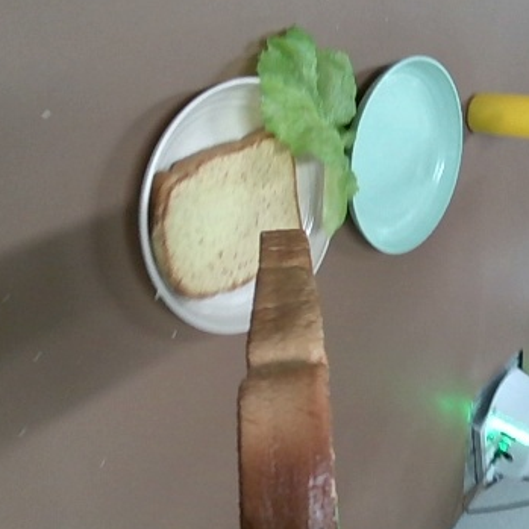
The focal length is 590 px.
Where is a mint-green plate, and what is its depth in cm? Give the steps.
Position in the image: (408, 146)
Endpoints: (393, 253), (419, 57)
Size in the image = sqrt((419 - 393)^2 + (253 - 57)^2) = 198 px
Real size: about 20.2 cm
Depth = focal length * real size / size in the image = 590 * 20.2 / 198 = 60.2 cm
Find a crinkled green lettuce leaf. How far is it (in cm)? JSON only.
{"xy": [306, 81], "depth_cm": 46.6}
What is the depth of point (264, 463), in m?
0.118
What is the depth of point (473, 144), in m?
0.768
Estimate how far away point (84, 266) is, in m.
0.400
